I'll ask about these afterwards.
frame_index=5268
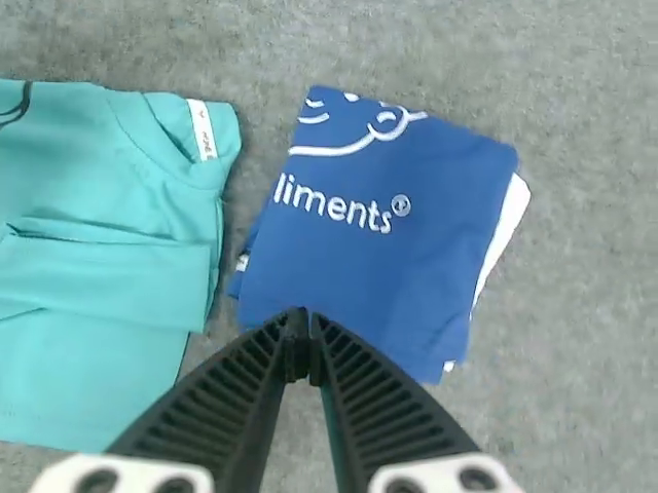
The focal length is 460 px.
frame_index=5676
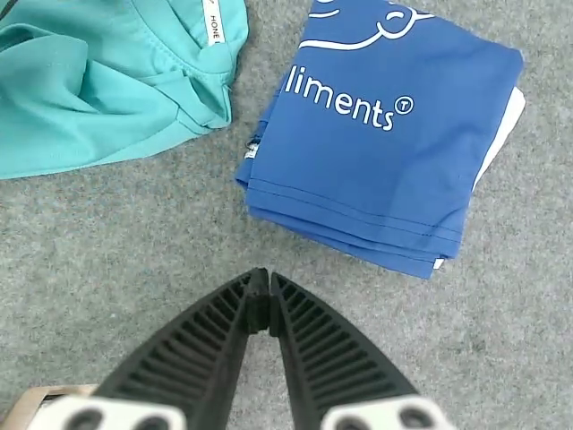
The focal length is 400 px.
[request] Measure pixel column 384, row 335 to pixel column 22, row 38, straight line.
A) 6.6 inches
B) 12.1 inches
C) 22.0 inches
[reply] B)
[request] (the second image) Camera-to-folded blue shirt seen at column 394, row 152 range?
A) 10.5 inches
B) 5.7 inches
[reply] A)
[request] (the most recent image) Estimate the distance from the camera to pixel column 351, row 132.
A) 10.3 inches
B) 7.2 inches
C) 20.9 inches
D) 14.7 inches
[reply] A)
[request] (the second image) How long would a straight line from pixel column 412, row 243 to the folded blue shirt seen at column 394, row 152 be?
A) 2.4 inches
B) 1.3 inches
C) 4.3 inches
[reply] A)
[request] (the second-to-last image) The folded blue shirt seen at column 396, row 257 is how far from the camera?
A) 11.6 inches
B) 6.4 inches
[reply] A)
